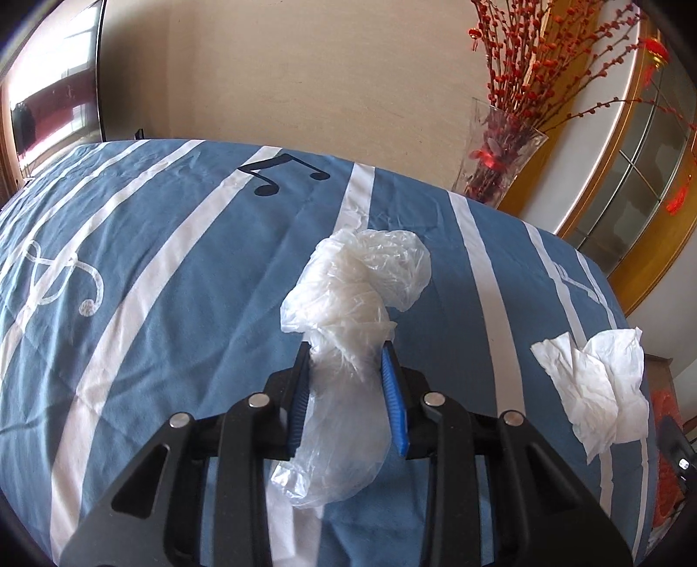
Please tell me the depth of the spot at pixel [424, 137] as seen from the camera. 61.6 cm
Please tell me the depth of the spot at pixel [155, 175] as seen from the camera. 24.5 cm
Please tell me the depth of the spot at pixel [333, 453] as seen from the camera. 9.4 cm
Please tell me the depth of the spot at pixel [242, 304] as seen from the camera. 15.9 cm
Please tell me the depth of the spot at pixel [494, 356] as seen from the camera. 16.9 cm
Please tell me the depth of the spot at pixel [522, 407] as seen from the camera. 14.3 cm
